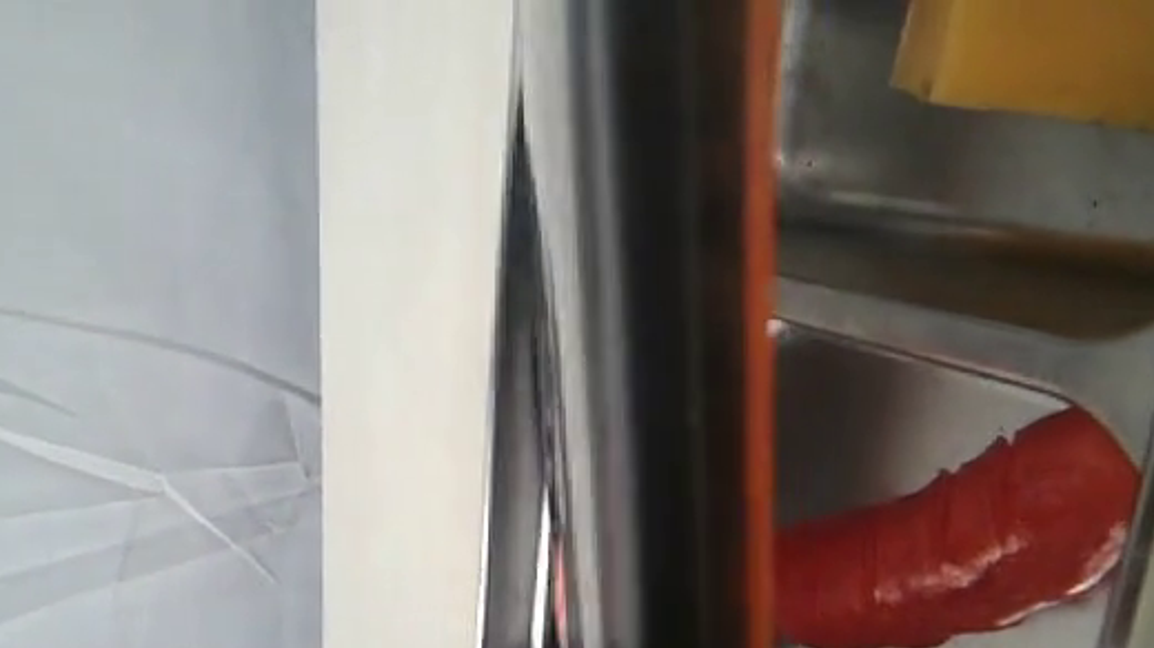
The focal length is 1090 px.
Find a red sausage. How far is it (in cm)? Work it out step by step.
Pixel: (1017, 531)
Endpoints: (928, 484), (991, 629)
Span in pixels = sqrt((991 - 928)**2 + (629 - 484)**2) = 158 px
Actual span ~ 2.7 cm
Depth = focal length * actual span / span in pixels = 1090 * 2.7 / 158 = 18.6 cm
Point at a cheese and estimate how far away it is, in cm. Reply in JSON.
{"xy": [1141, 65], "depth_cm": 15.6}
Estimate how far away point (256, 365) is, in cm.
58.1
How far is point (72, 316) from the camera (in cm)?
52.7
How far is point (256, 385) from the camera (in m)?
0.583
